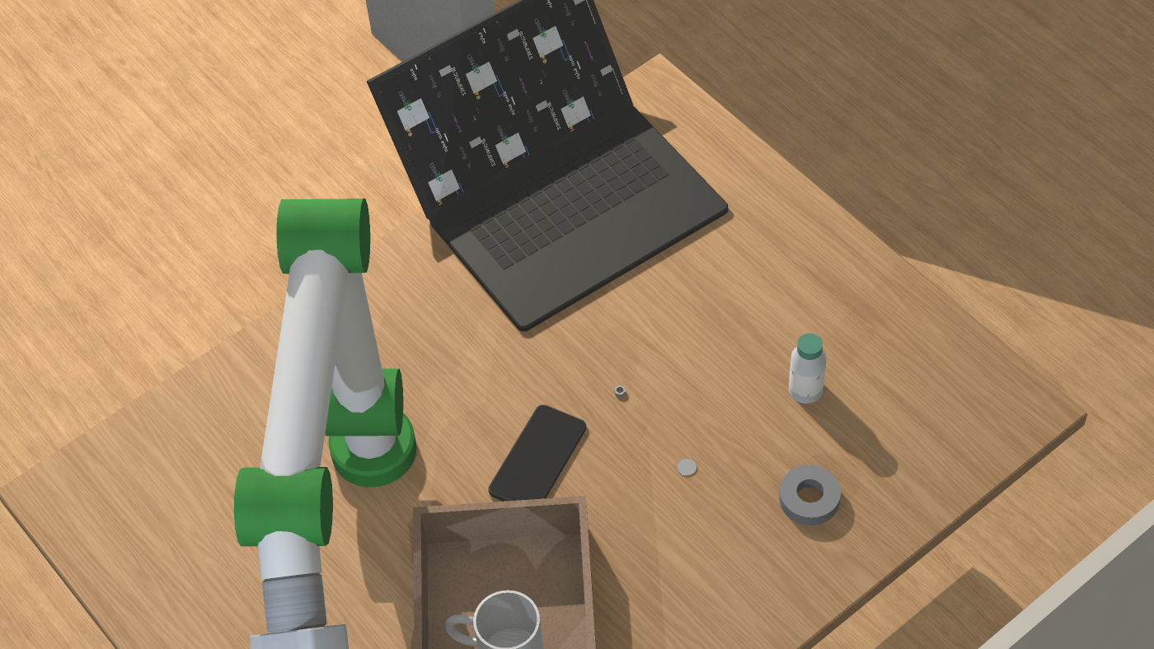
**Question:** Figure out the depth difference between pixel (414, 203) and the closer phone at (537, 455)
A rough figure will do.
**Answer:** roughly 1.2 m

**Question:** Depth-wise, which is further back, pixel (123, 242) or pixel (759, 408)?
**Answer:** pixel (123, 242)

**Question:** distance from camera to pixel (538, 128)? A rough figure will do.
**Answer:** roughly 2.7 m

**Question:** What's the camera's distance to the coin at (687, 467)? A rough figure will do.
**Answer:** roughly 2.4 m

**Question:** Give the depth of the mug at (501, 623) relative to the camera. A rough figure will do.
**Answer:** roughly 2.3 m

